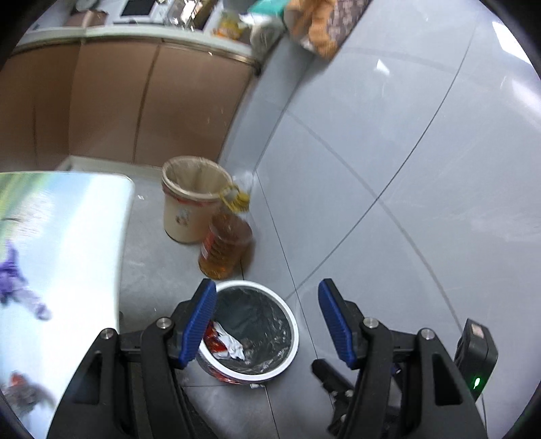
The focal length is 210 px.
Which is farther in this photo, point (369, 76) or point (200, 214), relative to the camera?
point (200, 214)

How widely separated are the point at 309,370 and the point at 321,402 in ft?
0.294

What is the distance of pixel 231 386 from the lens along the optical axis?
1.637ft

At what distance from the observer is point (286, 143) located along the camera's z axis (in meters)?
0.678

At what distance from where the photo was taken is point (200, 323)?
0.086m

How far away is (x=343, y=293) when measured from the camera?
1.205 feet

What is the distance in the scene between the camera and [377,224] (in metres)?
0.323

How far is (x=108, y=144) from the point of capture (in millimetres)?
766

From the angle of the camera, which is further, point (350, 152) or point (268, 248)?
point (268, 248)

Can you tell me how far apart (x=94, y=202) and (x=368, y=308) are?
1.565 ft

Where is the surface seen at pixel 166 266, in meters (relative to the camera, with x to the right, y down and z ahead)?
(-0.383, 0.148, 0.708)

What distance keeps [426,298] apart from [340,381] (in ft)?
0.613

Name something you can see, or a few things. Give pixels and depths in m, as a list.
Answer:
- red snack bag (212, 339): 0.486 m
- black liner (269, 367): 0.387 m

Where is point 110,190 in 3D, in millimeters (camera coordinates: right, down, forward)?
(-257, -61, 264)

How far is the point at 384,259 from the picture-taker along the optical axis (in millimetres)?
299

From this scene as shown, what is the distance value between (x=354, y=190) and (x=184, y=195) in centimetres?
50.9

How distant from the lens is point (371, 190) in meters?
0.344

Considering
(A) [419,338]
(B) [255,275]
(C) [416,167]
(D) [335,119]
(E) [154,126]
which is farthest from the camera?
(E) [154,126]
